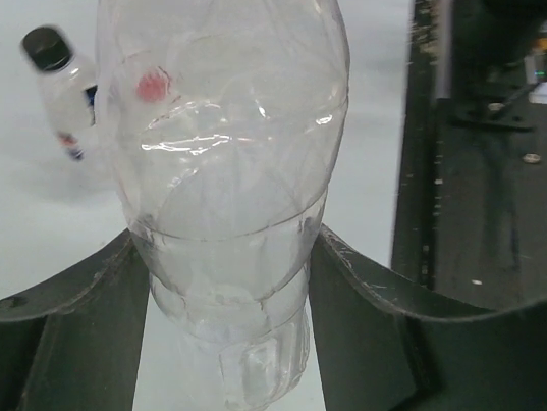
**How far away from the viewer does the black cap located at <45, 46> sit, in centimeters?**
~27.2 cm

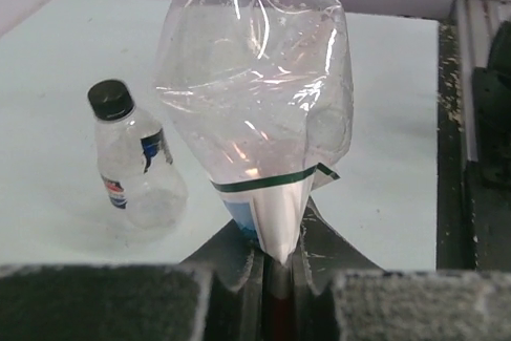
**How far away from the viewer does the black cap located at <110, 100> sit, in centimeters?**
~29.9 cm

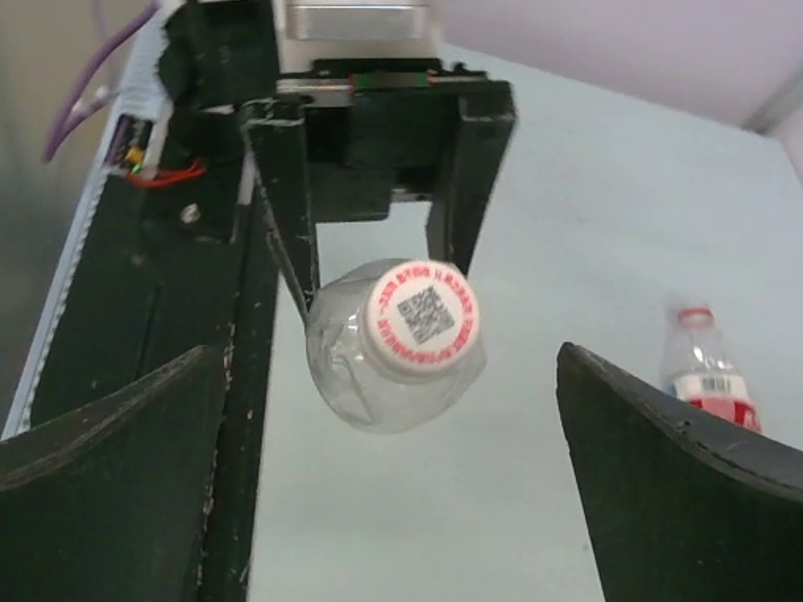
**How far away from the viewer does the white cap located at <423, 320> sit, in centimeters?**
~15.0 cm

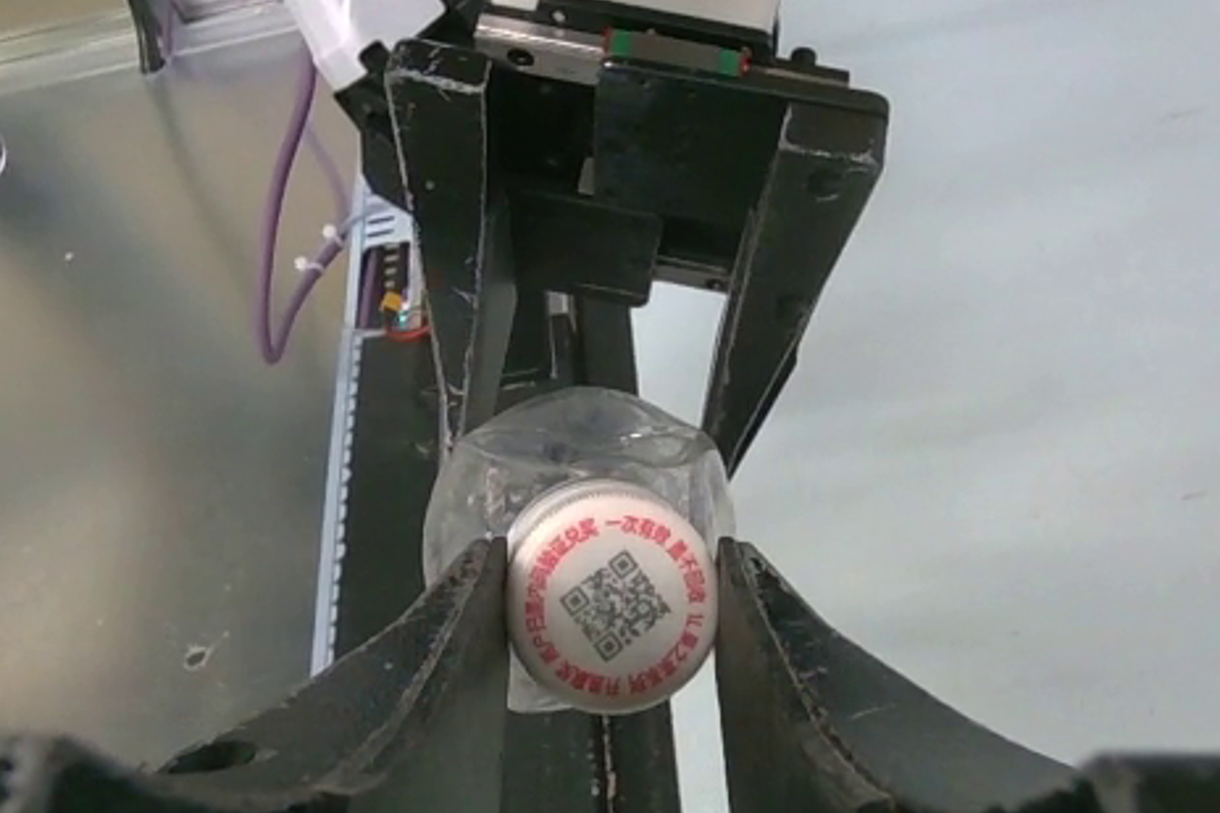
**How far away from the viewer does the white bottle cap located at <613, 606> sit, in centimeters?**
~13.0 cm

